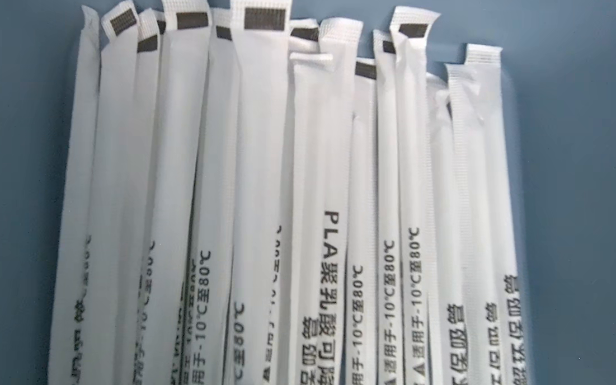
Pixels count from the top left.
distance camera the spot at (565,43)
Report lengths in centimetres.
approximately 14.2 centimetres

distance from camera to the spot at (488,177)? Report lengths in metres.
approximately 0.149 metres

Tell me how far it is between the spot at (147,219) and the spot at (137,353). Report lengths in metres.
approximately 0.035 metres

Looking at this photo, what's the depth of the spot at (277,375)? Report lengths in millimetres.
approximately 110 millimetres

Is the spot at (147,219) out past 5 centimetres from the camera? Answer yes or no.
yes

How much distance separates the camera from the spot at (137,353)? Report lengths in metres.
approximately 0.099 metres

